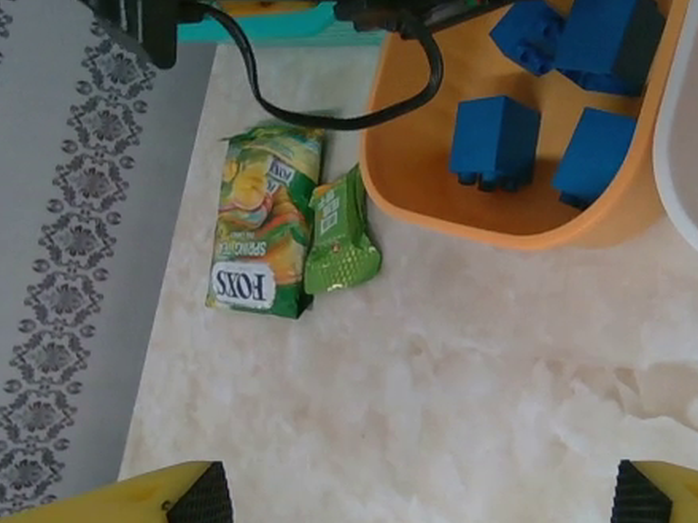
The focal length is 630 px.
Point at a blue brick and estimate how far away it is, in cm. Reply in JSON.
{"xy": [495, 129], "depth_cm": 31.0}
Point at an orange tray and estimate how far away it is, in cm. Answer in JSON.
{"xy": [411, 182], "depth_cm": 33.7}
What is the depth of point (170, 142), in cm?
67.3
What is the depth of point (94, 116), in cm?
62.0
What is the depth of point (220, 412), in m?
0.51
